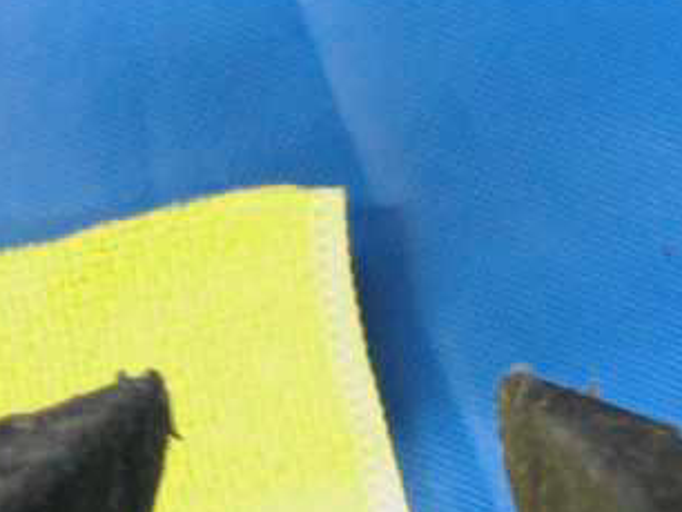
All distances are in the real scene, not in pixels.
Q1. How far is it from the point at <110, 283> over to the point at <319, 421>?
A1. 4.2 cm.

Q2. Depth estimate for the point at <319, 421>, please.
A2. 23.7 cm.

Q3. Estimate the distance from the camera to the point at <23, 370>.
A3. 23.7 cm.

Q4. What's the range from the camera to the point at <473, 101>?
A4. 25.8 cm.

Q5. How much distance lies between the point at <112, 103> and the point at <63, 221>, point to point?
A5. 2.3 cm.

